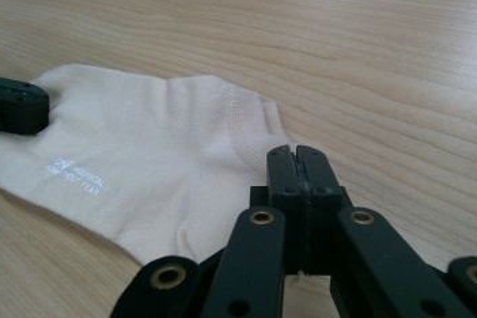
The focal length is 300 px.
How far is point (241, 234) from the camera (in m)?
0.065
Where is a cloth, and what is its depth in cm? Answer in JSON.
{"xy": [143, 165], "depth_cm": 13.3}
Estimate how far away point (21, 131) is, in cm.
16.3
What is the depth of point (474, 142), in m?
0.131
